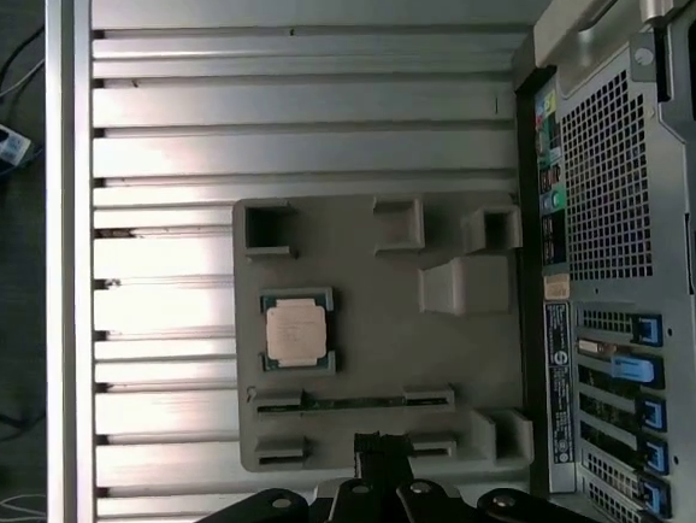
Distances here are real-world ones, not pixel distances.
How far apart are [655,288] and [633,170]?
0.062 meters

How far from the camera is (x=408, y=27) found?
383 millimetres

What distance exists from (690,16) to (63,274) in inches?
16.87

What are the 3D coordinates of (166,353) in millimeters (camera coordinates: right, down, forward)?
(-139, 71, 366)

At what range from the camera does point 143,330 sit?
36.8cm

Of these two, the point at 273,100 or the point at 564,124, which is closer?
the point at 564,124

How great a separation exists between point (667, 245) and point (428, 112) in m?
0.213

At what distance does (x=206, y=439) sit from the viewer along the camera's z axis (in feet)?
1.186

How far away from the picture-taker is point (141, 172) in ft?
1.224

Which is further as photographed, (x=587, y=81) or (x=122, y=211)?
(x=122, y=211)

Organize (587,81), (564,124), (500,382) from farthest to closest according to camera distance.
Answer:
(500,382), (564,124), (587,81)

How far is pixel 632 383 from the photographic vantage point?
24.6cm

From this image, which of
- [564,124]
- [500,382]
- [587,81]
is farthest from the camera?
[500,382]

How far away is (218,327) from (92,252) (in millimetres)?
116

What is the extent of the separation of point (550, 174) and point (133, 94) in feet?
1.062

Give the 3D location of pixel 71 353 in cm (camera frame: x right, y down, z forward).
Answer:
(-21.3, 7.1, 36.5)

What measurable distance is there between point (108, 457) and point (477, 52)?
1.406 feet

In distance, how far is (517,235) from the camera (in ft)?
1.084

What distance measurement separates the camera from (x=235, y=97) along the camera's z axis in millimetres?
378

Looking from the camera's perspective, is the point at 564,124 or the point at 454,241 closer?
the point at 564,124

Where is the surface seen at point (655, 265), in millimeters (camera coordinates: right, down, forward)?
(149, 2, 227)

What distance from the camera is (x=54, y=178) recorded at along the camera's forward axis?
370 millimetres

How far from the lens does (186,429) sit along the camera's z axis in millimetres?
362
